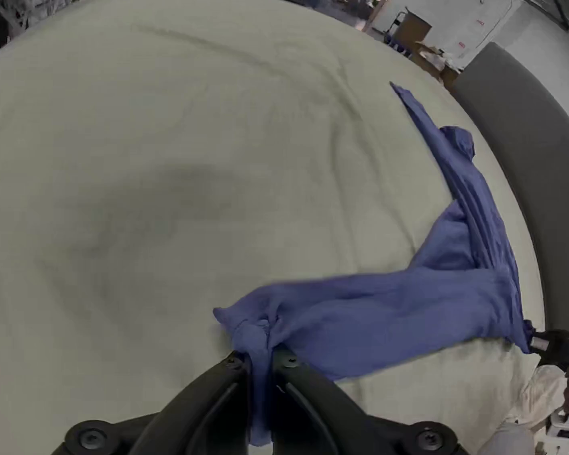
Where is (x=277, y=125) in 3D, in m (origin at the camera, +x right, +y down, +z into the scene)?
(-0.005, -0.103, 0.217)

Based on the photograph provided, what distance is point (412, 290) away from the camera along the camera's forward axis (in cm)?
18.5

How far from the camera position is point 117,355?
91 mm

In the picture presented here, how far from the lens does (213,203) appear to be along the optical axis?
0.15m

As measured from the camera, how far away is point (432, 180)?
0.972 feet

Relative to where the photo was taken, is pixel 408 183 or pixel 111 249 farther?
pixel 408 183

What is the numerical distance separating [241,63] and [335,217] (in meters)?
0.25

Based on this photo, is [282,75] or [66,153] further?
[282,75]

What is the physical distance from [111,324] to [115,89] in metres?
0.24

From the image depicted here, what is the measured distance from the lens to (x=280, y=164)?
19.3cm

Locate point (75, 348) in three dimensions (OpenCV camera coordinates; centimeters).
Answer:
(-12.0, 6.8, 8.1)

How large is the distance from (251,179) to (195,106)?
0.10 metres

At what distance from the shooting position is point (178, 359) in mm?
105

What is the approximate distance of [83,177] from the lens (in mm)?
125

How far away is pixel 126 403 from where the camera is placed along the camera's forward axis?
8.2 cm

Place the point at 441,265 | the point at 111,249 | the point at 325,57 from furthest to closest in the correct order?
the point at 325,57 > the point at 441,265 > the point at 111,249

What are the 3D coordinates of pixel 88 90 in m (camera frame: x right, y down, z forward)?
(-0.209, -0.163, 0.161)

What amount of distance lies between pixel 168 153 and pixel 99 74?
0.609ft

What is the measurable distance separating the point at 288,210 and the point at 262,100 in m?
0.14

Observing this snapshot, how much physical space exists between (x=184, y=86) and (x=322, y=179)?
17.6cm

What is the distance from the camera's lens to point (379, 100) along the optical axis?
354 mm

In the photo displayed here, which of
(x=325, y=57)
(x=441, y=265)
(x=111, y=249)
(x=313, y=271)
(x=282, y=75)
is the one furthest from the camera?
(x=325, y=57)

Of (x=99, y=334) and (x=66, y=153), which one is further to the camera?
(x=66, y=153)
